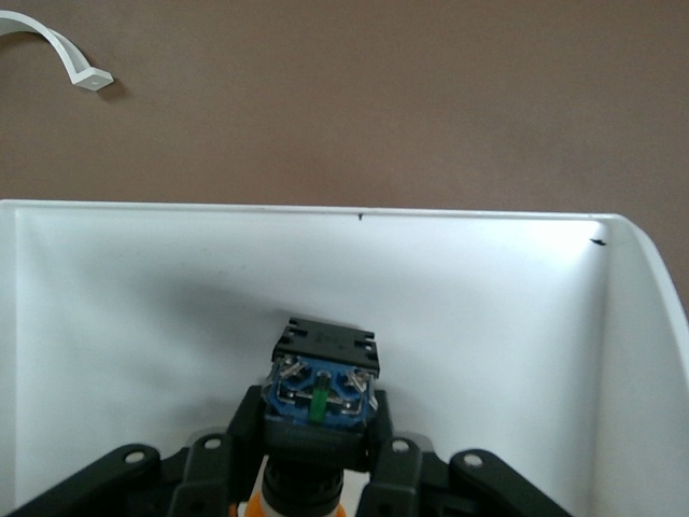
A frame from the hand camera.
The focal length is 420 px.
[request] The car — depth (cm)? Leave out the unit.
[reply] not visible
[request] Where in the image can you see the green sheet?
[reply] green sheet not visible
[request] What's the distance to point column 661, row 64 from the camera position (cm)? Leave out the unit.
[reply] 34.1
[request] Answer this for the image: the blue switch closer to the camera than point column 229, row 210?
[reply] yes
[request] Compute the depth of point column 350, row 64 in camera coordinates. [cm] Leave out the unit.
[reply] 37.0
